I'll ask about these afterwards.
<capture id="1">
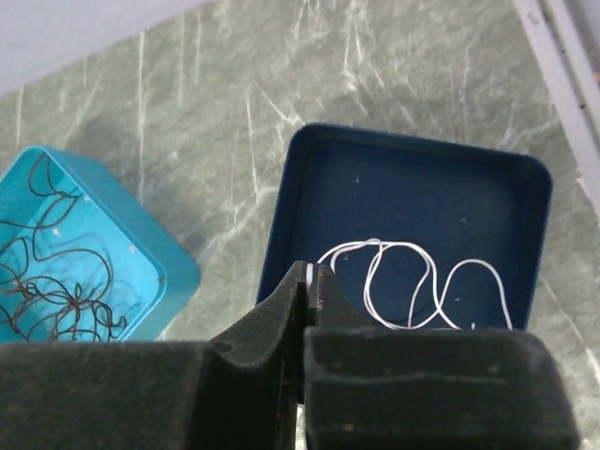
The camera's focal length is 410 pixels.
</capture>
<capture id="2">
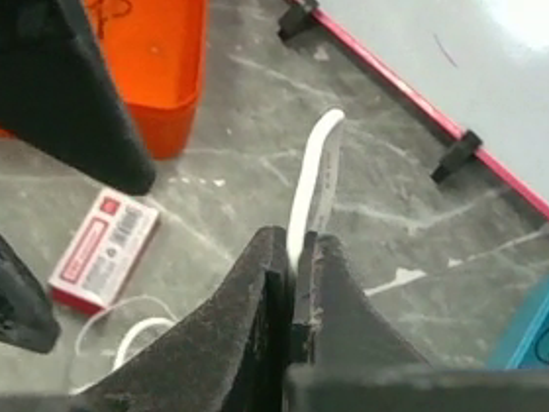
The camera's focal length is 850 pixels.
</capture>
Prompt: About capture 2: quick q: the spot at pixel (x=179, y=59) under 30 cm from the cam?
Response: No

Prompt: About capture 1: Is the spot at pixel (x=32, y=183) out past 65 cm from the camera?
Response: No

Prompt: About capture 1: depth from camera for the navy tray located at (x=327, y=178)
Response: 35.0 cm

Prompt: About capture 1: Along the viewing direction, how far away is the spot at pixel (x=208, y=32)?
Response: 39.2 cm

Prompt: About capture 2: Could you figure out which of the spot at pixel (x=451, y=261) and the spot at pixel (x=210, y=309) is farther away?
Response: The spot at pixel (x=451, y=261)

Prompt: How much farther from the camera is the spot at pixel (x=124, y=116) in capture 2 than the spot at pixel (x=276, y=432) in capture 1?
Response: 21.6 cm

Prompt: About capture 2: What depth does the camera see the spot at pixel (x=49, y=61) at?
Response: 26.8 cm

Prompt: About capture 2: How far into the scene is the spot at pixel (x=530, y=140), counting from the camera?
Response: 55.9 cm

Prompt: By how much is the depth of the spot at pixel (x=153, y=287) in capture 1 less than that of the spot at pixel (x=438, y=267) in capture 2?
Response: 17.9 cm

